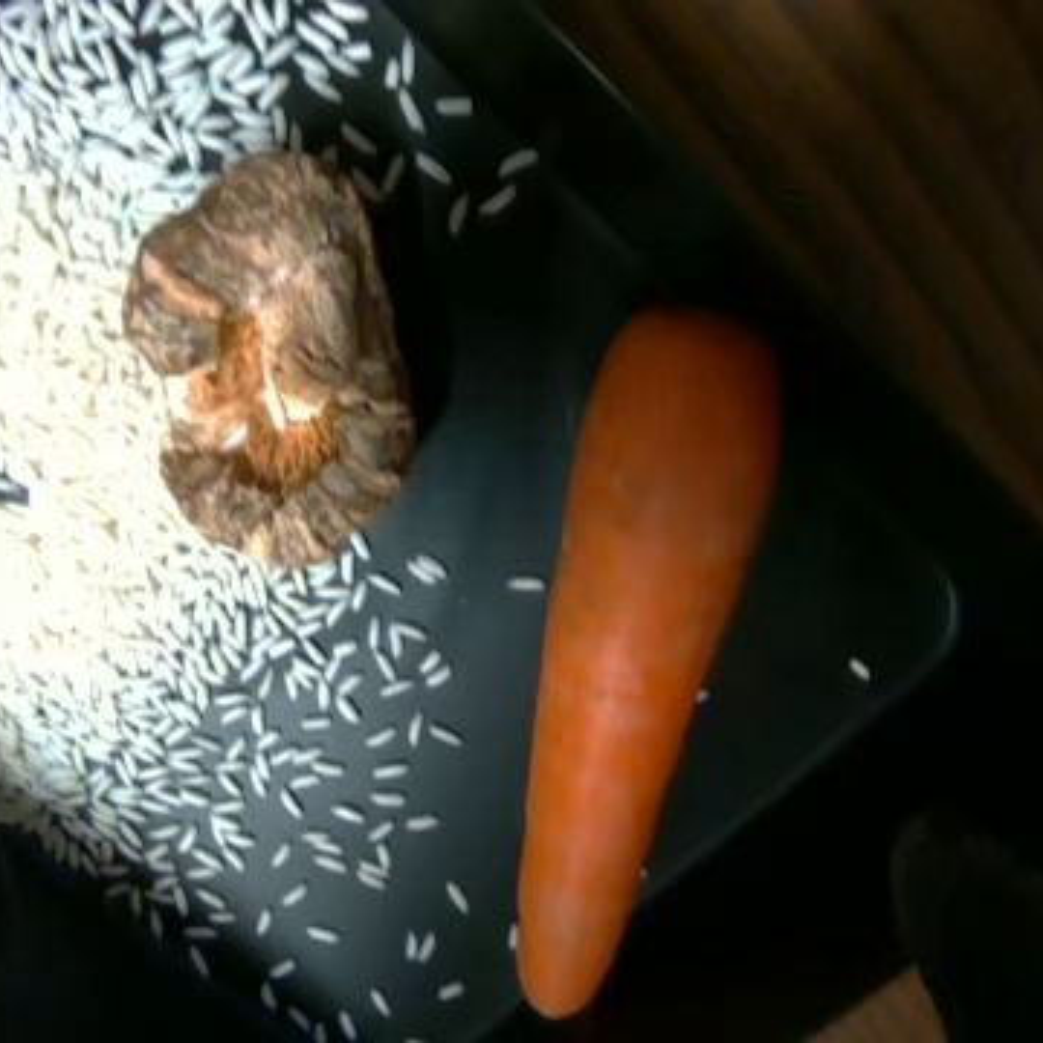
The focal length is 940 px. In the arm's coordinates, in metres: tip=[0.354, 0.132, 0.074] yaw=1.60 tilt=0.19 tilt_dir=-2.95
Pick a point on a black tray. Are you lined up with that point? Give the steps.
Black tray: pixel (792, 667)
Spot straight below the gripper: (462, 586)
Error right in the picture ≈ 0.063 m
Error up in the picture ≈ -0.015 m
Picture right, in the arm's axes = (cos(yaw), sin(yaw)) = (cos(1.60), sin(1.60)) = (-0.029, 1.000)
Picture up, in the arm's axes = (-sin(yaw), cos(yaw)) = (-1.000, -0.029)
Move = error right × picture right + error up × picture up = 0.063 × (-0.029, 1.000) + (-0.015) × (-1.000, -0.029) = (0.013, 0.063) m
Target = tip + move = (0.354, 0.132) + (0.013, 0.063) = (0.367, 0.195) m
Distance to move = √(0.013² + 0.063²) = 0.064 m
Lined up (within 0.02 m)? 0.064 ≥ 0.02, so no
